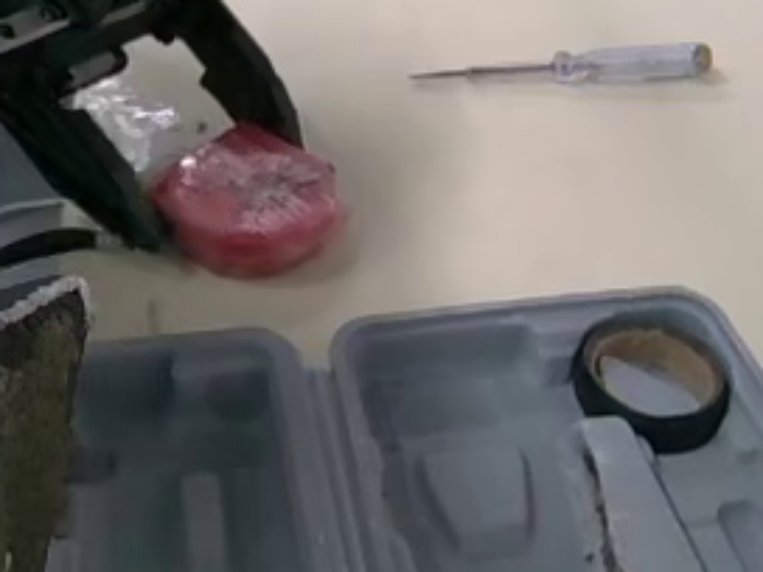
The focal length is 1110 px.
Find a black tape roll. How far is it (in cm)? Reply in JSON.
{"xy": [635, 340], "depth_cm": 31.4}
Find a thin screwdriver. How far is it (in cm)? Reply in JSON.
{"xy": [660, 60], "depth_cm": 45.3}
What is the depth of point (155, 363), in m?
0.303
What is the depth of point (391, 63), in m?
0.466
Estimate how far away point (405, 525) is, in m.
0.274
